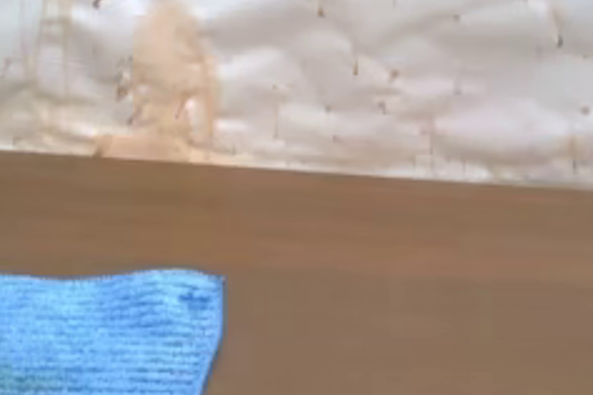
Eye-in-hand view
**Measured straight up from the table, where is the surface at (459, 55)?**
About 93 millimetres

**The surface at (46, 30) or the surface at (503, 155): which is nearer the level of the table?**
The surface at (503, 155)

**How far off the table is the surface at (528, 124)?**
About 47 millimetres

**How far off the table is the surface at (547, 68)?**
About 90 millimetres

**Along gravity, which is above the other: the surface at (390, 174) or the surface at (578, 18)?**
The surface at (578, 18)

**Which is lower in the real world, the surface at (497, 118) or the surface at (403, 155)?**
The surface at (403, 155)

